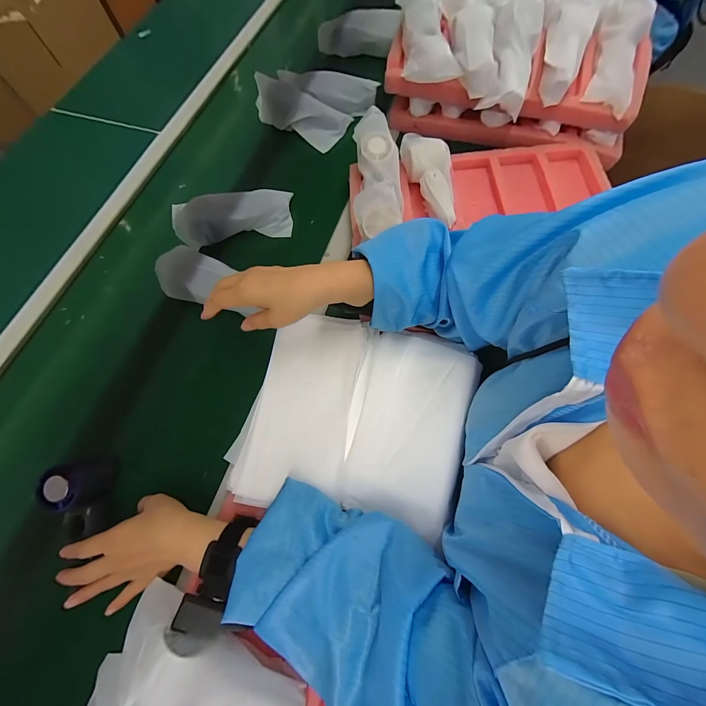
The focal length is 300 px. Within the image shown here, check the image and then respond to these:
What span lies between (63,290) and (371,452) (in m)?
0.547

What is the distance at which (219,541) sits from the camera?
30.6cm

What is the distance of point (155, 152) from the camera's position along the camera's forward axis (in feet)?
1.835

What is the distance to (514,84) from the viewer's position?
0.471 metres

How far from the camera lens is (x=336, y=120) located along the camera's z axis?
0.598 metres

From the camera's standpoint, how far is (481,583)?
0.210m

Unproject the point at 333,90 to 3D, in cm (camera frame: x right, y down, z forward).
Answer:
(-3.9, -52.0, 60.0)

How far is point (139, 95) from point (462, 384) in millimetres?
1076

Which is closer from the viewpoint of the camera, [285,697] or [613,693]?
[613,693]

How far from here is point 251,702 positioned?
272mm

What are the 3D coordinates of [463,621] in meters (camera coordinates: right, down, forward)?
(0.077, 0.187, 0.211)

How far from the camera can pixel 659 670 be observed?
4.74 inches

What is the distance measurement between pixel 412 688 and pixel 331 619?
7.6cm

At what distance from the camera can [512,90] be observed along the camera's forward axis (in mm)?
470

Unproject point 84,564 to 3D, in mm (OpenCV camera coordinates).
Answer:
(-290, 229, 328)

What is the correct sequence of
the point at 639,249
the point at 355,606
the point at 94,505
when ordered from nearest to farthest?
the point at 639,249 → the point at 355,606 → the point at 94,505

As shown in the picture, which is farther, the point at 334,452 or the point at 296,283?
the point at 334,452

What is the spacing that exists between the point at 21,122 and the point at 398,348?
2294 millimetres

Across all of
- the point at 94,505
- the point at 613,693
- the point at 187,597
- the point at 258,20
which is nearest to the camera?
the point at 613,693

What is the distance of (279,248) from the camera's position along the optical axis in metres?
0.545

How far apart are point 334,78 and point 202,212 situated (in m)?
0.389

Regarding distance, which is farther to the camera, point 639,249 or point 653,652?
point 639,249

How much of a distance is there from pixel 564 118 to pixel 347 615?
0.763m
